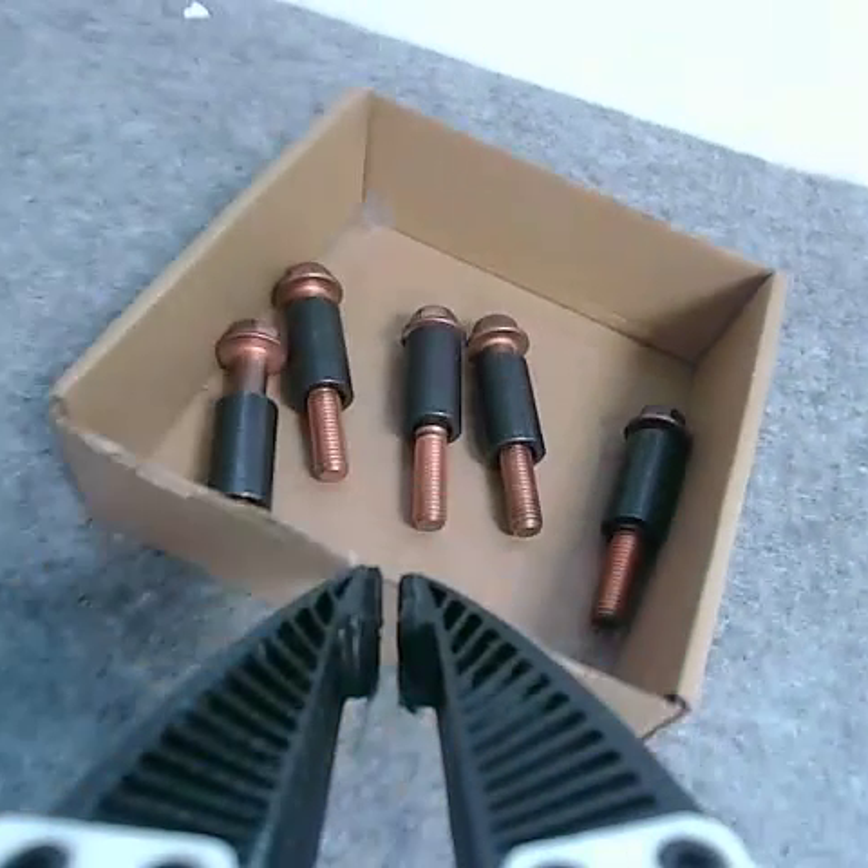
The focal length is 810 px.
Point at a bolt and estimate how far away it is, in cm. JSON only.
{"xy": [500, 344], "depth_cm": 27.1}
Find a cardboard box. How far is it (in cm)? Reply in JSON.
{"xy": [639, 315], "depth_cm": 29.4}
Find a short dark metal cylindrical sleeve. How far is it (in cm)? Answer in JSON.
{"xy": [246, 415], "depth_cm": 22.8}
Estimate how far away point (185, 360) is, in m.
0.233
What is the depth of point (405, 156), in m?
0.283
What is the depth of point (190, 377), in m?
0.241
